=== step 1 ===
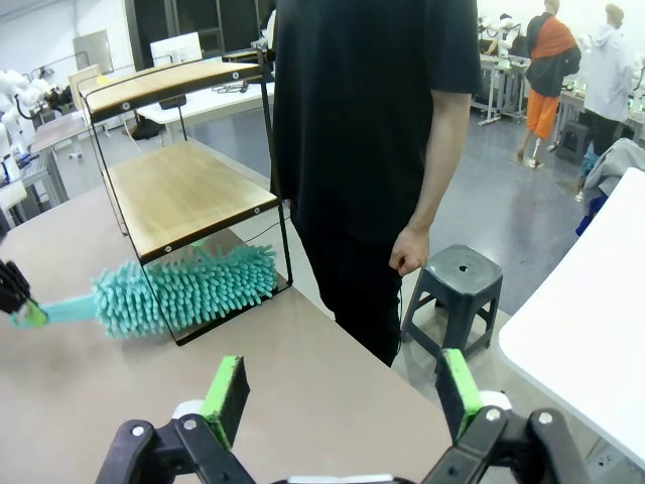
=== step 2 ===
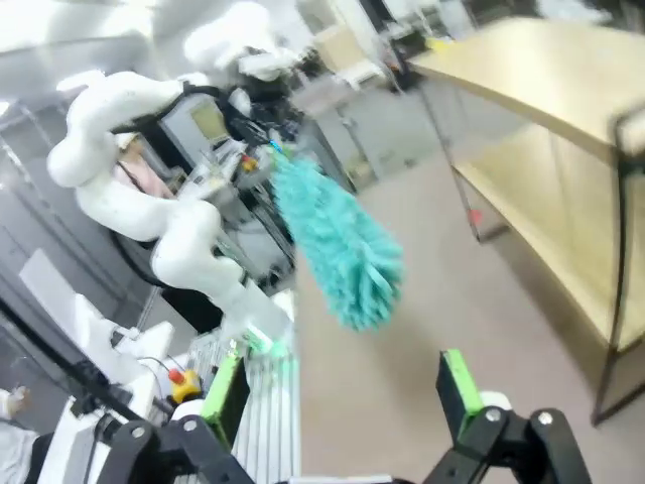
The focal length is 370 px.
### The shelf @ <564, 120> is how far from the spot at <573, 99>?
Approx. 1.3 inches.

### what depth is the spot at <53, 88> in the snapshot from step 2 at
Approx. 122.7 inches.

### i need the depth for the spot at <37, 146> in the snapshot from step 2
Approx. 127.3 inches.

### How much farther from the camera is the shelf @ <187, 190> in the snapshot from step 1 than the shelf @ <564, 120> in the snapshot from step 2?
14.1 inches.

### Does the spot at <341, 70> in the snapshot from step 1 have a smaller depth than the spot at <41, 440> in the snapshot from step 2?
Yes.

